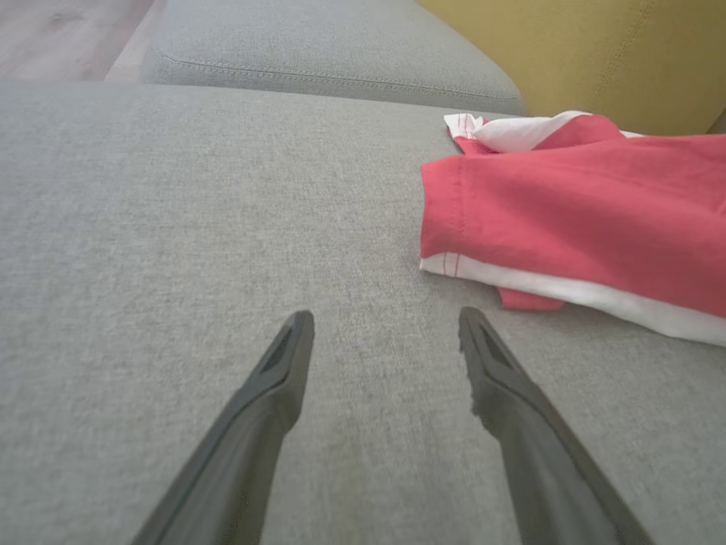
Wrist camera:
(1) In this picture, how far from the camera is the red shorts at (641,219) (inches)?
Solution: ~5.5 inches
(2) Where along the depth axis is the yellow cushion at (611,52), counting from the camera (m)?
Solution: ~0.496 metres
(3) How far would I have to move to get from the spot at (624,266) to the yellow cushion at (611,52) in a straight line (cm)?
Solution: ~52.0 centimetres
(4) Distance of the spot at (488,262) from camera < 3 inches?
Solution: no
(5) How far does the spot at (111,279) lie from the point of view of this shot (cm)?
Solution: ~13.9 centimetres
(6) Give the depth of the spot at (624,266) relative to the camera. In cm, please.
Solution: ~14.8 centimetres
